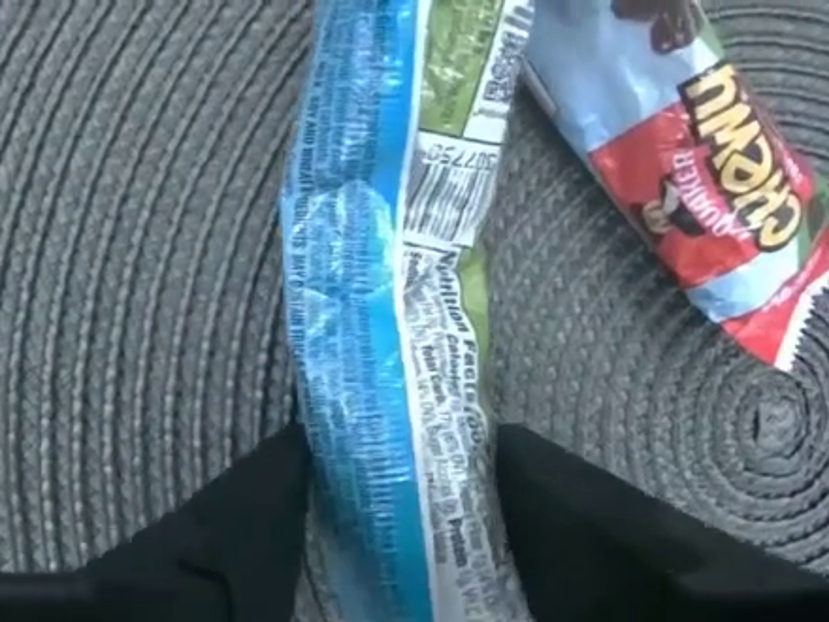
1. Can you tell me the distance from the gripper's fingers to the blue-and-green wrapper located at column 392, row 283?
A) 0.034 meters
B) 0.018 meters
A) 0.034 meters
